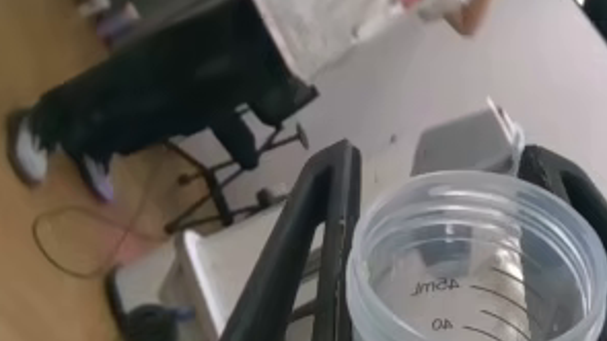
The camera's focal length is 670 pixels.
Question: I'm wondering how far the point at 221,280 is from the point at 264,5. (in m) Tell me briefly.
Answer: My estimate is 0.84 m.

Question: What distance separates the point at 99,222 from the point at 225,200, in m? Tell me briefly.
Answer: That's roughly 1.33 m.

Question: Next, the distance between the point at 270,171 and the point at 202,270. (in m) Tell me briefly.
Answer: Roughly 1.55 m.

